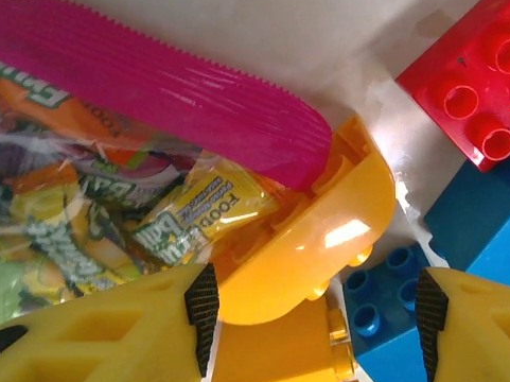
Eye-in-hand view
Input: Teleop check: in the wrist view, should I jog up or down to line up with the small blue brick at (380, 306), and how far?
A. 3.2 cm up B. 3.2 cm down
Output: B. 3.2 cm down
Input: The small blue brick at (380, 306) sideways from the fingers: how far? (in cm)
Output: 1.9 cm to the right
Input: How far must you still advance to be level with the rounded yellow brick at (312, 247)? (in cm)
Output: 1.3 cm
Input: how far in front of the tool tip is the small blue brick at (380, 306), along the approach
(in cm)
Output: 2.3 cm
